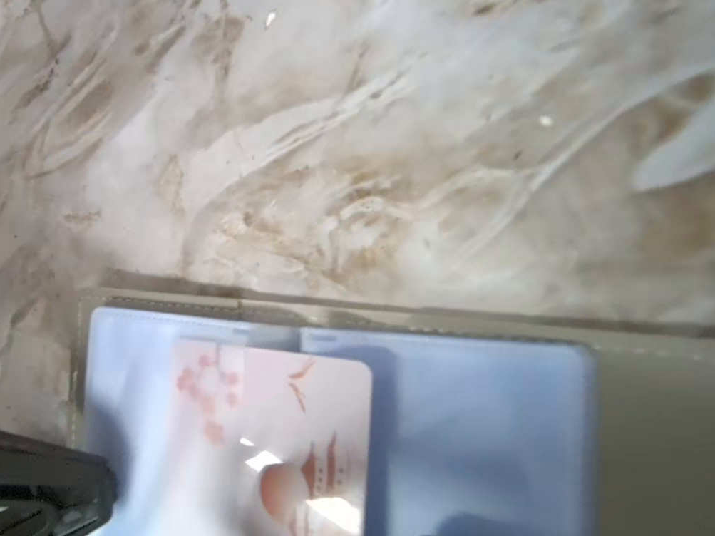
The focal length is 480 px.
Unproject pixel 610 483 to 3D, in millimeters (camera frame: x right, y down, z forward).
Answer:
(45, 37, 96)

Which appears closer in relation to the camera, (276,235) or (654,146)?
(654,146)

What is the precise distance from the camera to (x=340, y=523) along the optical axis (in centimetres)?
9.9

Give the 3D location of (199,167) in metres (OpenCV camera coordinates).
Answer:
(-0.047, -0.027, 0.136)

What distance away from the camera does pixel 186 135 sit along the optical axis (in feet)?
0.456

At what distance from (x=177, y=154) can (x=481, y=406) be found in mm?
105

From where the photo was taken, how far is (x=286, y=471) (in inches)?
4.07

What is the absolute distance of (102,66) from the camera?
0.508 feet

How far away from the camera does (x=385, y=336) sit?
109 millimetres

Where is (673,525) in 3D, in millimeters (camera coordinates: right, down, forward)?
(53, 42, 93)

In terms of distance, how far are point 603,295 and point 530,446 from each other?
30mm

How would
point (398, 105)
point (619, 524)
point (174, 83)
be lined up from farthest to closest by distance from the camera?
point (174, 83) > point (398, 105) > point (619, 524)

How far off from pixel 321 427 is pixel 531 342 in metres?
0.045

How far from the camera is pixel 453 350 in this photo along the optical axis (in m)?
0.104

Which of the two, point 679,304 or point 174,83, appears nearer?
point 679,304

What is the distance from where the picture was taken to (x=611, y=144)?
103 mm

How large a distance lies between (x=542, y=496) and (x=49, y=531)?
0.112 m

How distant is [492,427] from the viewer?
0.099m

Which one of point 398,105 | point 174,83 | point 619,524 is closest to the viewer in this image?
point 619,524

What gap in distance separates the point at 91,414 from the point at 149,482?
0.095 feet

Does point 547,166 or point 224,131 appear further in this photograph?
point 224,131

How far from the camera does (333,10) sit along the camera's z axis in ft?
0.417

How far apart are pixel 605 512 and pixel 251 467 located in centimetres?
7.0
